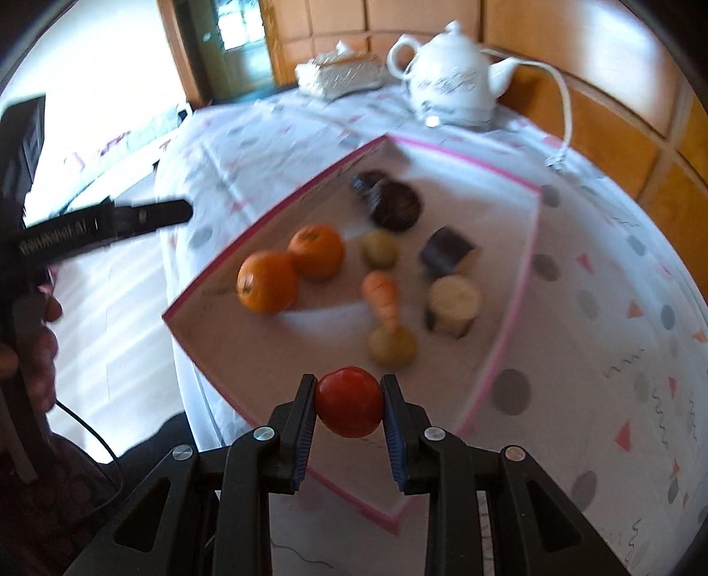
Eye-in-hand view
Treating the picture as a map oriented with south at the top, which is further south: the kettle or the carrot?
the kettle
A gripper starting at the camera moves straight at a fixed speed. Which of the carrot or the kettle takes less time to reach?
the carrot
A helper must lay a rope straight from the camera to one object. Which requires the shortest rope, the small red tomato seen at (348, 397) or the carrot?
the small red tomato
